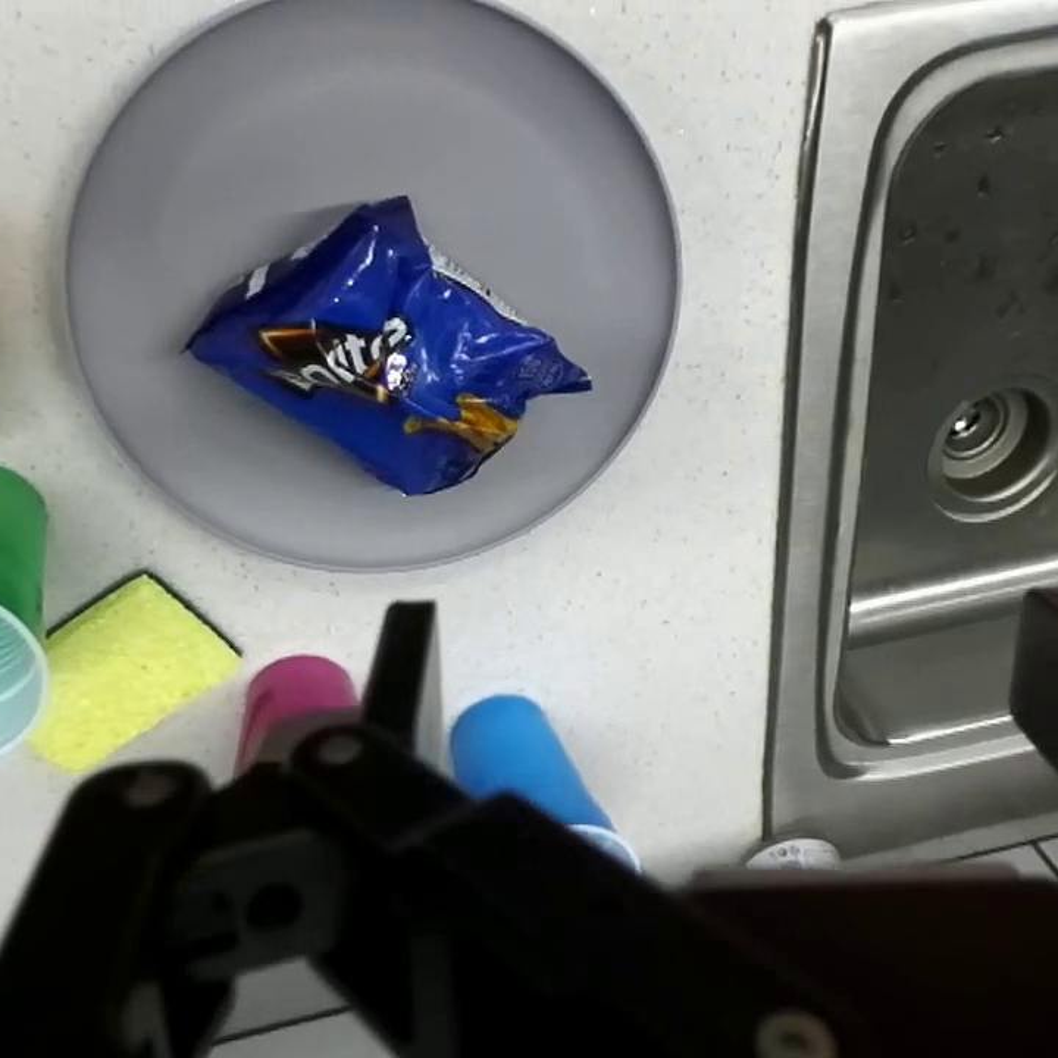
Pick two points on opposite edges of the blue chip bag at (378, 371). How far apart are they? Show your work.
True span ≈ 9.3 cm
Endpoints: (316, 436), (469, 277)
Apparent span = √((469 - 316)² + (436 - 277)²) = 221 px
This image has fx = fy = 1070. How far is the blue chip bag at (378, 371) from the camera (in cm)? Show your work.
Distance = focal length × true span / apparent span = 1070 × 9.3 / 221 = 45.0 cm
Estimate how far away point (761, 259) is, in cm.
50.7
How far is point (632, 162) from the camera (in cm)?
45.7
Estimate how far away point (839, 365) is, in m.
0.55
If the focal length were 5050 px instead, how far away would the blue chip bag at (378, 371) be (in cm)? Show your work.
Distance = focal length × true span / apparent span = 5050 × 9.3 / 221 = 212.5 cm
